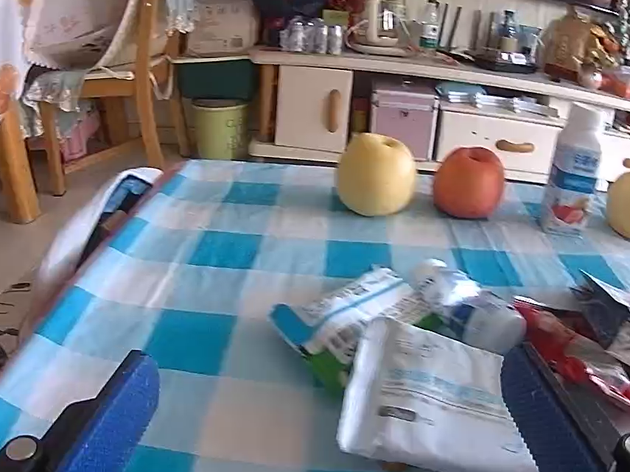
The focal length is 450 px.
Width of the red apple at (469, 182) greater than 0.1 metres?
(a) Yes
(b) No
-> b
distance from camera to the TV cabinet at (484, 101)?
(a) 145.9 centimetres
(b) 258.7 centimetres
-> a
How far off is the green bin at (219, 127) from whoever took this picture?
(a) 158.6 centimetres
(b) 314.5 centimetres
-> a
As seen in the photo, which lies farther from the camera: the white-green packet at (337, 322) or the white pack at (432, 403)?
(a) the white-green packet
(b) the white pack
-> a
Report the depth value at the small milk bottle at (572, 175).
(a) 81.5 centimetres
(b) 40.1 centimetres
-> b
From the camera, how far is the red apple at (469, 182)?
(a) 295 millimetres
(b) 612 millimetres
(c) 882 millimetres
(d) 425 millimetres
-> d
